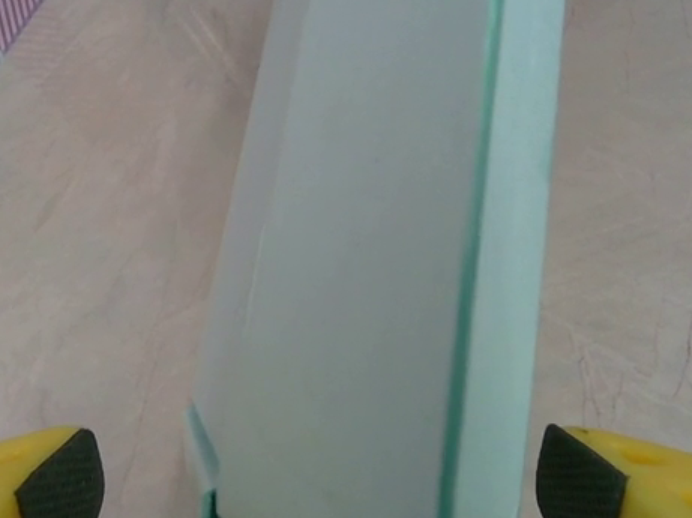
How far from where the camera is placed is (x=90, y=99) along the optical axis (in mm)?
408

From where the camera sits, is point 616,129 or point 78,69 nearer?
point 616,129

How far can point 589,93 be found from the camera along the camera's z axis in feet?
0.808

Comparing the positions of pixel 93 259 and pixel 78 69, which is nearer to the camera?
pixel 93 259

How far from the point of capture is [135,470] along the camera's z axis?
231mm

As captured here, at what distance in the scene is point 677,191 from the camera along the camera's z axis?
20.9 cm

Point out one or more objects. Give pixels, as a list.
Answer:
- box [370, 251]

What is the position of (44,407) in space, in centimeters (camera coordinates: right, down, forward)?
(-14.0, 6.9, 26.7)

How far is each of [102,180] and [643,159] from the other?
11.26 inches

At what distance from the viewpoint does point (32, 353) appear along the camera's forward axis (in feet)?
0.948

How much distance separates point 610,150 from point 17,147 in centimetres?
38.9

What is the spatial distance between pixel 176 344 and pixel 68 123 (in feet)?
0.754

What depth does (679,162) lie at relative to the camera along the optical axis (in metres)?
0.214

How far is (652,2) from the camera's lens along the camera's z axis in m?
0.259

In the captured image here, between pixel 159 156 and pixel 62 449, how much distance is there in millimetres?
280

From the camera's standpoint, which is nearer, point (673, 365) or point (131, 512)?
point (673, 365)

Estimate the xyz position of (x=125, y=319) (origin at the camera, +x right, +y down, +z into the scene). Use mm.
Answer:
(-105, 29, 277)

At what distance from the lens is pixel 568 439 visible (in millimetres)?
87
